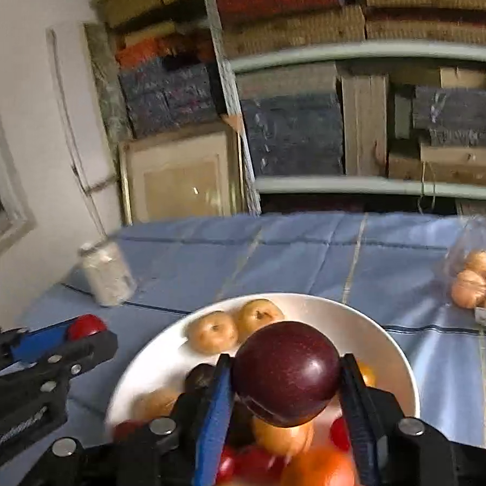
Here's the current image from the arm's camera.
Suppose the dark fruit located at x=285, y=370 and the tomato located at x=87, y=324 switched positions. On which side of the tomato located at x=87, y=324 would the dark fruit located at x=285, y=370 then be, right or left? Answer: left
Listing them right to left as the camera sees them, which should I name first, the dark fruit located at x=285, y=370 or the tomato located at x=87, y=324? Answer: the dark fruit
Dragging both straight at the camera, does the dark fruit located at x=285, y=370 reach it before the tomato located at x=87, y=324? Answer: yes
